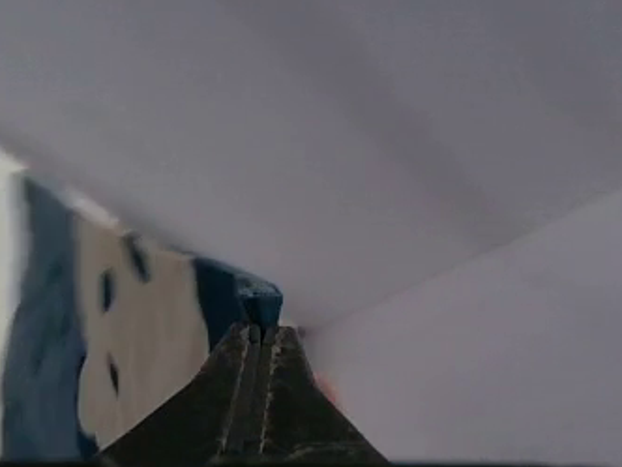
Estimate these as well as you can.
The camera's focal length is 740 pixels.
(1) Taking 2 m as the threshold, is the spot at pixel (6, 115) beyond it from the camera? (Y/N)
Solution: N
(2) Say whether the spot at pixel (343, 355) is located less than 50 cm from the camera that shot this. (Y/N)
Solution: N
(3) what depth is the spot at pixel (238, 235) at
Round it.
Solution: around 100 cm
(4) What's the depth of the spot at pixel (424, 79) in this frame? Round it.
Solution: around 81 cm
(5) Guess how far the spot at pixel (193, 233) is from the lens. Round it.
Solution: around 98 cm
